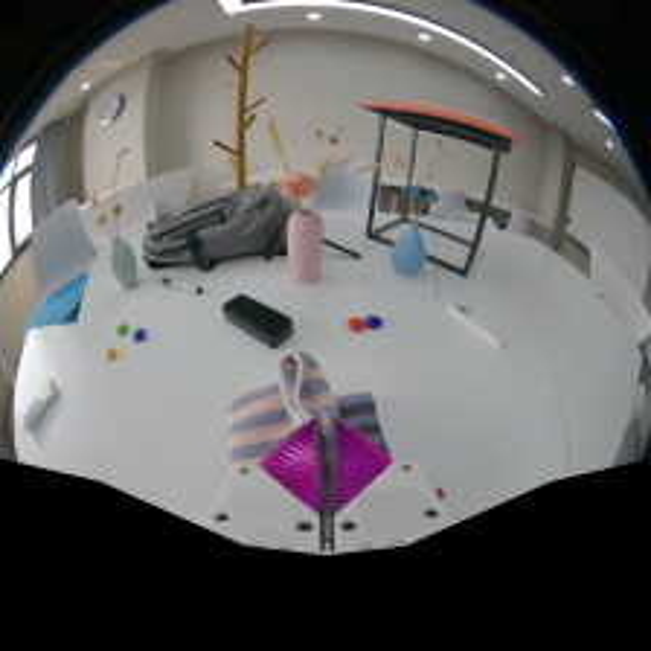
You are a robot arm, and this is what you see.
I'm trying to figure out how much farther back the spot at (x=292, y=149) is than the spot at (x=315, y=231). Any idea?
[A] 1.598 m
[B] 3.113 m
[C] 0.820 m
A

What distance separates the spot at (x=344, y=309) from the camera?
[A] 0.707 m
[B] 1.029 m
[C] 0.486 m
[D] 1.497 m
C

Length of the straight line joining the spot at (x=274, y=286) and the spot at (x=292, y=149)?
[A] 5.635 m
[B] 2.270 m
[C] 3.577 m
[D] 1.441 m
B

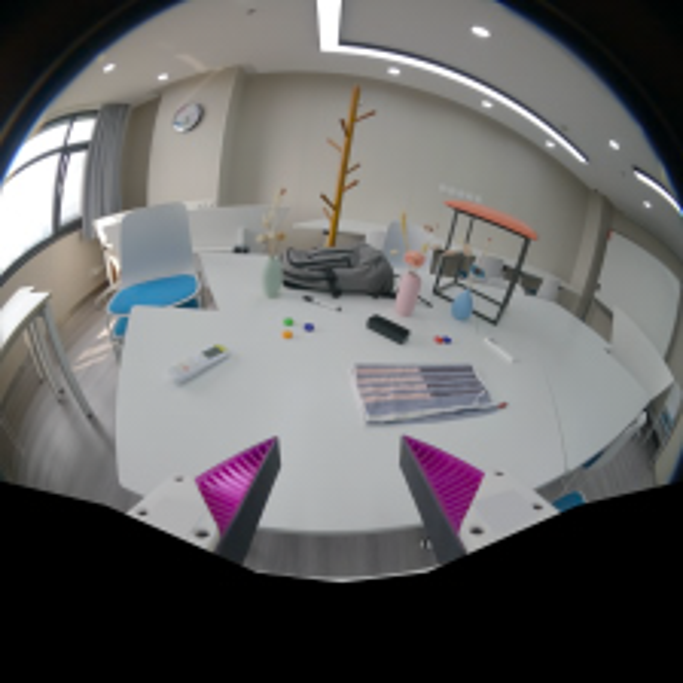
I'm trying to figure out how much farther back the spot at (x=501, y=160) is than the spot at (x=199, y=138). Any idea?
[A] 0.488 m
[B] 0.302 m
A

What distance separates the spot at (x=208, y=187) from the camera?
[A] 1.474 m
[B] 1.023 m
[C] 2.123 m
[D] 3.059 m
C

Length of the straight line joining the spot at (x=208, y=187) and the spot at (x=199, y=138)?
[A] 0.335 m
[B] 0.606 m
[C] 1.980 m
[D] 1.095 m
B

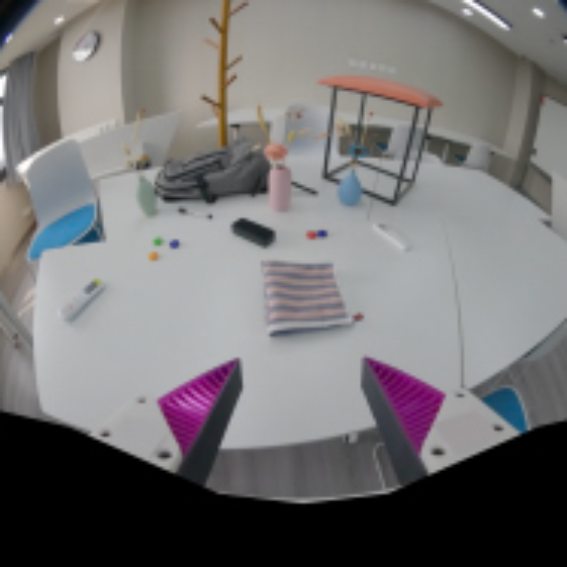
I'm trying to figure out how much farther back the spot at (x=453, y=110) is than the spot at (x=480, y=228). Any idea?
[A] 2.541 m
[B] 1.504 m
B

What distance separates the spot at (x=395, y=201) from the camera?
[A] 0.514 m
[B] 1.683 m
[C] 0.930 m
C

Length of the straight line joining the spot at (x=404, y=186) and the spot at (x=453, y=110)?
[A] 2.750 m
[B] 4.278 m
A

